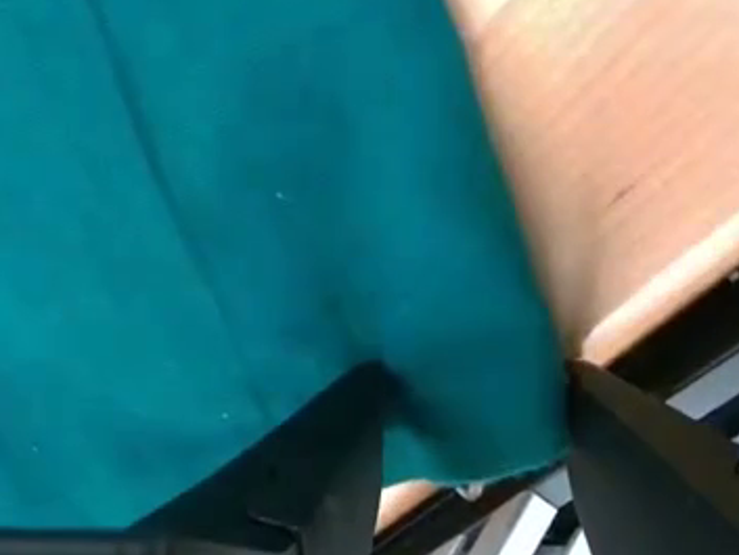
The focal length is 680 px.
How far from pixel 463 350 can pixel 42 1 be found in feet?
0.234

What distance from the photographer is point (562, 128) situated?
0.086 meters

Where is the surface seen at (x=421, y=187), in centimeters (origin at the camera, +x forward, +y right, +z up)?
(8.8, 0.7, 1.2)

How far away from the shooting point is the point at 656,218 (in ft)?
0.292

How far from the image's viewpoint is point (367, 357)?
0.100m

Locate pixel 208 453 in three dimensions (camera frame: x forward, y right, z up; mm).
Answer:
(112, -26, -29)

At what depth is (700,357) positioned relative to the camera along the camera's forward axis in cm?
9.4

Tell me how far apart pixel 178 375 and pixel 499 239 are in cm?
5.4

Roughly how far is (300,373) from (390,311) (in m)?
0.018

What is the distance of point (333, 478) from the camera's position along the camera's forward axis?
69 mm

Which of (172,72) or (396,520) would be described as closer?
(172,72)

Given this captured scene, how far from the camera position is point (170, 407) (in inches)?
4.28

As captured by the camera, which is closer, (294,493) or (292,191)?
(294,493)

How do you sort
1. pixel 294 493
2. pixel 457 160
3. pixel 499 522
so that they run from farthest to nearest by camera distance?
pixel 499 522 → pixel 457 160 → pixel 294 493

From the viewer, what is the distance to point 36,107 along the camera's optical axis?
9.2 cm

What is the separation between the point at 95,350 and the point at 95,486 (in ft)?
0.090

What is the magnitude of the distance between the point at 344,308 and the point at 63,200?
43 millimetres

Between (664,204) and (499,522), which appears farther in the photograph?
(499,522)

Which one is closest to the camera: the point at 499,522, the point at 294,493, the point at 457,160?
the point at 294,493

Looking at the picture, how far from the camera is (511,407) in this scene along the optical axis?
0.097m

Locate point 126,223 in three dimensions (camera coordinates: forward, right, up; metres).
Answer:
(0.097, -0.035, 0.008)

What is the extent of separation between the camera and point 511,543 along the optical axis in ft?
0.358
